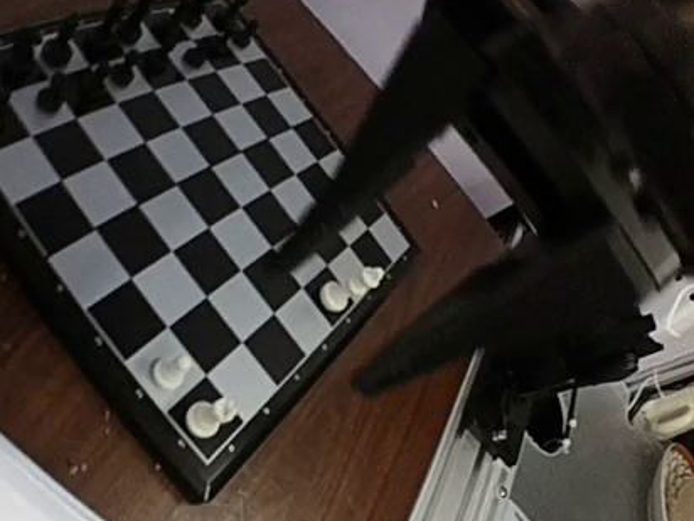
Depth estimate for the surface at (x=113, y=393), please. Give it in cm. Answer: 24.5 centimetres
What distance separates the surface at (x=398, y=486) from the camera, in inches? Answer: 14.1 inches
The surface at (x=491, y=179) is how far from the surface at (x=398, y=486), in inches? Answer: 15.4 inches
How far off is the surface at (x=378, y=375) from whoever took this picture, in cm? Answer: 15.0 centimetres
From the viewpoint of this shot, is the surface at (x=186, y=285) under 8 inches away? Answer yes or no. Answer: no
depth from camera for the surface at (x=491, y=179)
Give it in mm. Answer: 635 millimetres
